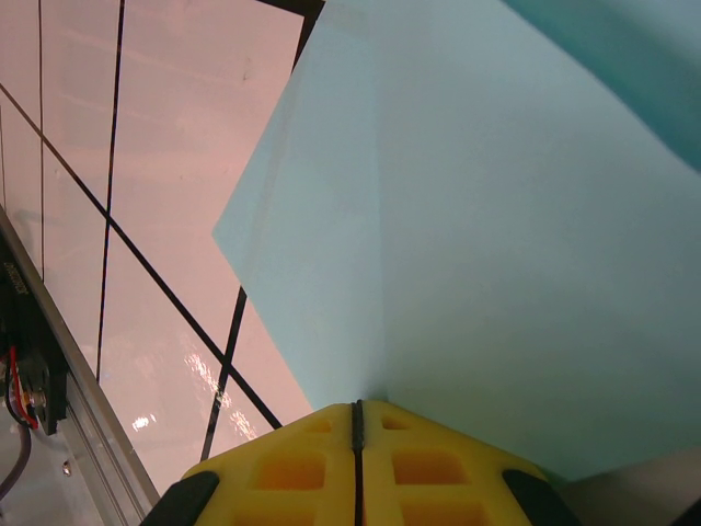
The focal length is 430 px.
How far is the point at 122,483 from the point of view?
0.23 m

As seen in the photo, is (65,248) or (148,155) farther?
(65,248)

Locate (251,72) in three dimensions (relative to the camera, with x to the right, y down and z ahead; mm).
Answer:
(-25, -48, 107)

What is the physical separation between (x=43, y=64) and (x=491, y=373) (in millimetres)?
265

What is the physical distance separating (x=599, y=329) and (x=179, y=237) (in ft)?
0.41

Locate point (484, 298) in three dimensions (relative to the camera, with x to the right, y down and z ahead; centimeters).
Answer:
(2.3, 0.5, 7.3)

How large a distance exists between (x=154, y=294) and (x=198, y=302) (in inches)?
1.33

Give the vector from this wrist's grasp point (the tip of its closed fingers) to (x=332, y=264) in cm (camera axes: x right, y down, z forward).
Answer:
(-0.6, -3.5, 0.4)

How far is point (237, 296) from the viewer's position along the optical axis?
0.12m

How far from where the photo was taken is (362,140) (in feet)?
0.28

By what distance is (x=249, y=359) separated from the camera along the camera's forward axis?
12.5 centimetres

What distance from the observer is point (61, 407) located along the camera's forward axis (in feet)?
0.94

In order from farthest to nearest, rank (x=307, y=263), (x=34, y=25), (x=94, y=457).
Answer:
(x=94, y=457) → (x=34, y=25) → (x=307, y=263)

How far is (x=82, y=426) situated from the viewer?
0.27 metres

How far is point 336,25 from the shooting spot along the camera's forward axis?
8.7 cm

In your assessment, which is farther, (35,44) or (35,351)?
(35,351)

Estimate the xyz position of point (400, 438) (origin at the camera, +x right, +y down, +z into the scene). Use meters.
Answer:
(0.008, 0.029, 0.073)

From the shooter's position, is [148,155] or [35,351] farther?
[35,351]

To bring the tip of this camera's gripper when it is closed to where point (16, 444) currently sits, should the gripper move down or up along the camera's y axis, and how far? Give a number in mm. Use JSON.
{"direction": "down", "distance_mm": 107}

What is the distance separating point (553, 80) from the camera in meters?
0.06

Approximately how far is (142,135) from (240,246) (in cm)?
6.8

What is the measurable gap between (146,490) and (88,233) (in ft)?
0.41

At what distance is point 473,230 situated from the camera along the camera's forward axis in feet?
0.24

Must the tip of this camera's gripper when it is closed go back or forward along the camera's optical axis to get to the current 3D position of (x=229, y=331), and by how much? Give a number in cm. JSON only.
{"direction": "forward", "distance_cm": 3.8}

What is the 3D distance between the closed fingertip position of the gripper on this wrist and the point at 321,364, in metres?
0.02

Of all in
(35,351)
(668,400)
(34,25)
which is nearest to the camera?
(668,400)

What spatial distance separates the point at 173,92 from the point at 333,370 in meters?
0.10
